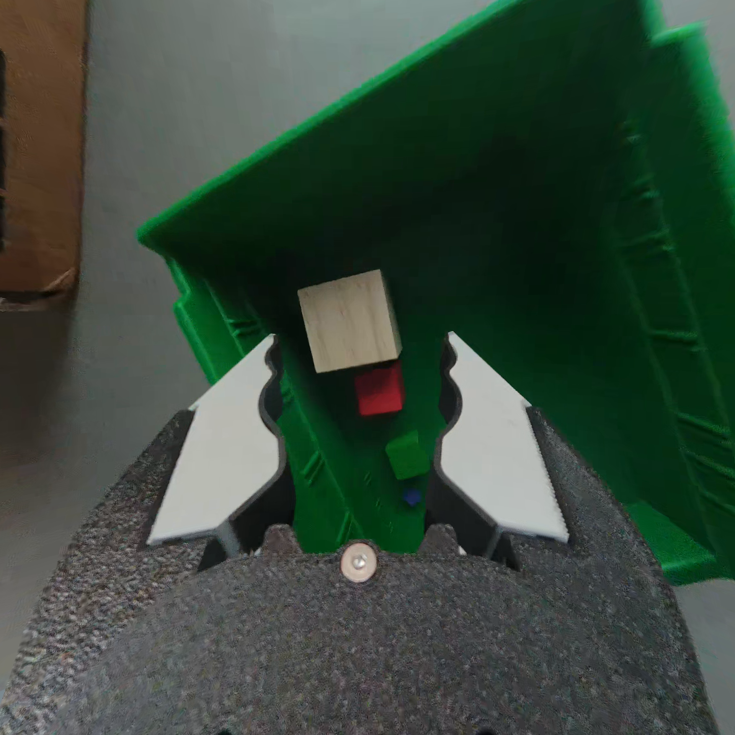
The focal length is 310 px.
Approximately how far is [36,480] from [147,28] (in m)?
0.402

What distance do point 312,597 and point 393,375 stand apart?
158mm

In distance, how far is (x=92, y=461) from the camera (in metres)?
0.292

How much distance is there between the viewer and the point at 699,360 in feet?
0.451

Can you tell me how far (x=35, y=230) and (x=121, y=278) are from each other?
0.177ft

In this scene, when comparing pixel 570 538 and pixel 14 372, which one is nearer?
pixel 570 538

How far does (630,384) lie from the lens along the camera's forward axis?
0.612ft

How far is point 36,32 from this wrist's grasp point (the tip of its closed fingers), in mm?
288

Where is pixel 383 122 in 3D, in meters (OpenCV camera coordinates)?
(0.007, -0.102, 0.128)

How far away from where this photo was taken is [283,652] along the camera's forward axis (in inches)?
1.67

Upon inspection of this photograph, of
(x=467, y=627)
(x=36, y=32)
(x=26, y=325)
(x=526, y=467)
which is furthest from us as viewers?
(x=26, y=325)

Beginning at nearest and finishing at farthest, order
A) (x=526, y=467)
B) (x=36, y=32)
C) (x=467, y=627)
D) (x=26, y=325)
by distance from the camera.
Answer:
(x=467, y=627)
(x=526, y=467)
(x=36, y=32)
(x=26, y=325)

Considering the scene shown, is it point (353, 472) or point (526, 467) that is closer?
point (526, 467)

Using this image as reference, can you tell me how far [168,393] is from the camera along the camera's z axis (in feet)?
0.872

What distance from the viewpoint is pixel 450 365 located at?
12.3cm

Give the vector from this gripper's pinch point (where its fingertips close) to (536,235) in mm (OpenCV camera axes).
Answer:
(111, -72, 50)

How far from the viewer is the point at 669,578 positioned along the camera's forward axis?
183mm

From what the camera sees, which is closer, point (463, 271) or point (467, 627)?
point (467, 627)

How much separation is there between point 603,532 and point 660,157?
14.6 centimetres

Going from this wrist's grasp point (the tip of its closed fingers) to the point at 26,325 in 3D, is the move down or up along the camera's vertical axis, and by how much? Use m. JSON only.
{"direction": "up", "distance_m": 0.022}

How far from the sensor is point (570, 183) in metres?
0.169

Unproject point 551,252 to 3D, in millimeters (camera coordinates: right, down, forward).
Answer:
(121, -75, 203)

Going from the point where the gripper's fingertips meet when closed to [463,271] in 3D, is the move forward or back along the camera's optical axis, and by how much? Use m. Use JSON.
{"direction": "forward", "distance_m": 0.060}

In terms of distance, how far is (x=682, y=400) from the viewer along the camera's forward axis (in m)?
0.156

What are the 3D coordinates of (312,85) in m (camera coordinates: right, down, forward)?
(-0.036, -0.188, 0.206)

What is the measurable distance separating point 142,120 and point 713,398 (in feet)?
1.265
